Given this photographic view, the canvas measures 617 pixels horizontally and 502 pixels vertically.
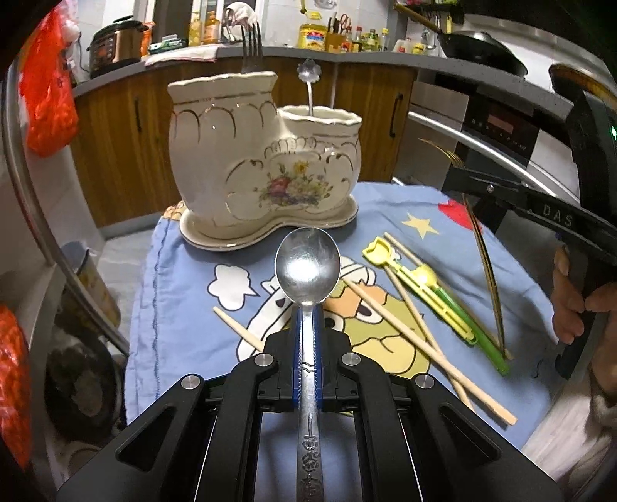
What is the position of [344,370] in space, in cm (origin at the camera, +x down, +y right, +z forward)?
(3.9, 1.2, 7.3)

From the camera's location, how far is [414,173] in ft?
2.026

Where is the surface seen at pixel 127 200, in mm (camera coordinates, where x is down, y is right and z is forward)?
(-249, -831, 830)

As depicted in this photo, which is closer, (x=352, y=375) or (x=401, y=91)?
(x=352, y=375)

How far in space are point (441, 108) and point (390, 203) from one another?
411mm

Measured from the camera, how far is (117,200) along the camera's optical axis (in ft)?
2.634

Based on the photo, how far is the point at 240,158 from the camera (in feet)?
0.478

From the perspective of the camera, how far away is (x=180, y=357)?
0.434ft

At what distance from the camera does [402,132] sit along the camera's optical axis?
1.988 feet

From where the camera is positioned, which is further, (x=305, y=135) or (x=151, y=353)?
(x=305, y=135)

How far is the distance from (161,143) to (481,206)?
1108mm

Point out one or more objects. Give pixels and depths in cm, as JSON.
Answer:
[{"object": "flower-top spoon", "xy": [308, 73], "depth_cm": 20.3}, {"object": "cloth", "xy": [181, 278], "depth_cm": 18.1}]

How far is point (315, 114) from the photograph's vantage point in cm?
21.5

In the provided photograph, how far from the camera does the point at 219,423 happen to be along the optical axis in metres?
0.049

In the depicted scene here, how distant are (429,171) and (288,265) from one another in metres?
0.587

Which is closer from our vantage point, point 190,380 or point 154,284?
point 190,380

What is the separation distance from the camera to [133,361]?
122mm

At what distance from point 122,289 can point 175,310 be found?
2.813 feet
